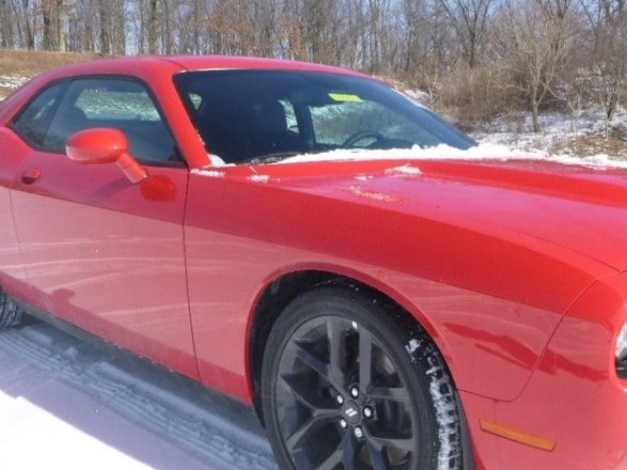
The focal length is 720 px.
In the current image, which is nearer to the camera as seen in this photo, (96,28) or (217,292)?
(217,292)

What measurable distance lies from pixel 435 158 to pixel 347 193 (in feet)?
2.25

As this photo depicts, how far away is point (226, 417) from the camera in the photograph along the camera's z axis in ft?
9.07

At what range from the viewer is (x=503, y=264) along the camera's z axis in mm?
1561

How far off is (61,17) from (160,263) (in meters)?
44.6

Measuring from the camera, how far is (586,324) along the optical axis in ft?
4.63

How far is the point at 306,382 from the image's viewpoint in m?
2.08

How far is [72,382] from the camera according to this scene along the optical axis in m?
3.16

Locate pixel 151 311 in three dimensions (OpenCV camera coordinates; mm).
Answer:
(-549, 262, 2523)

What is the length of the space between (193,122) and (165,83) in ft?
0.87

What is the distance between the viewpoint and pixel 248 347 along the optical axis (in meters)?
2.19

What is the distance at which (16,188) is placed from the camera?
10.8 ft

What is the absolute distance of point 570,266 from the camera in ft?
4.88

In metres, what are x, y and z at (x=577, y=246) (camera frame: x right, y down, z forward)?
(0.59, 0.02, 1.57)

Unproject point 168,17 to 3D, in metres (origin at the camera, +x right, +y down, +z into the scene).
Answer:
(-7.77, -11.73, 40.59)

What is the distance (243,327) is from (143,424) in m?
0.82

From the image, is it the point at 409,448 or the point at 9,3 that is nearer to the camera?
the point at 409,448

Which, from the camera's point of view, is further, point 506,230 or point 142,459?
point 142,459

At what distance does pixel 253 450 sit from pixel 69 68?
205cm

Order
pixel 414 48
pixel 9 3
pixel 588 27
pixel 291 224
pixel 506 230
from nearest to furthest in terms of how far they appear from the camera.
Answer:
1. pixel 506 230
2. pixel 291 224
3. pixel 588 27
4. pixel 414 48
5. pixel 9 3

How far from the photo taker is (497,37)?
97.3 feet

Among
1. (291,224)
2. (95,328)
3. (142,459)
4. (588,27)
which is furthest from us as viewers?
(588,27)

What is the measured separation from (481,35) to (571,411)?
36266 mm
